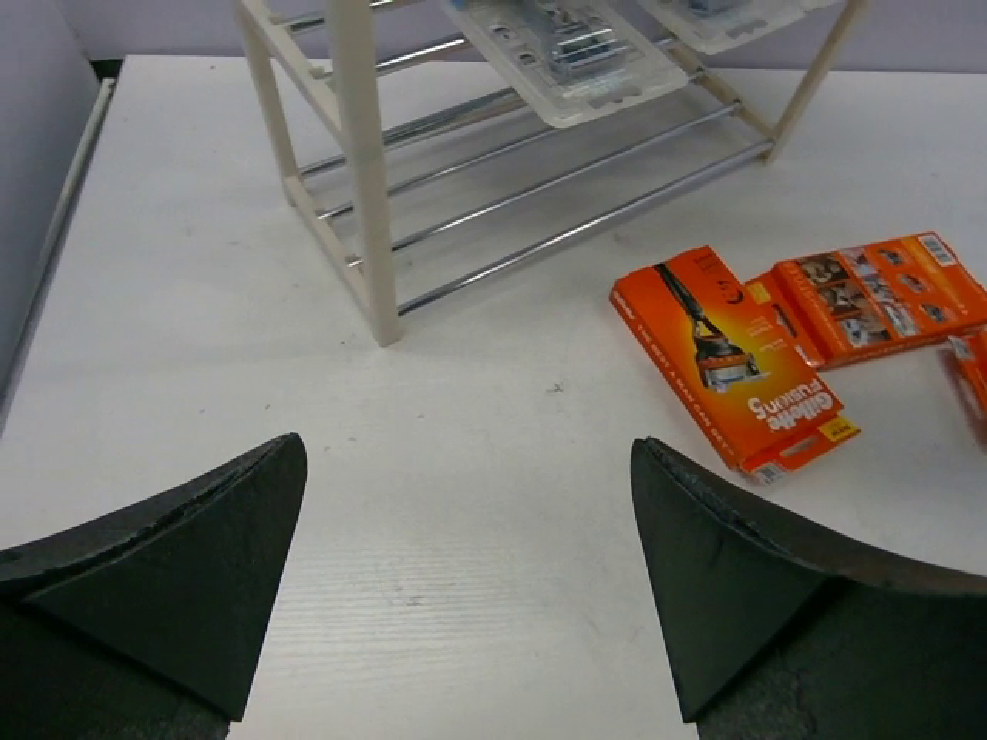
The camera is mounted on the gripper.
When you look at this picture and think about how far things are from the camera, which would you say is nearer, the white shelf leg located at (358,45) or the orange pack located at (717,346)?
the white shelf leg
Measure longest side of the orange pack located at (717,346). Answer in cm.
approximately 19.2 centimeters
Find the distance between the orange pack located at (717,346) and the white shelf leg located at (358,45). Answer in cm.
approximately 34.3 centimeters
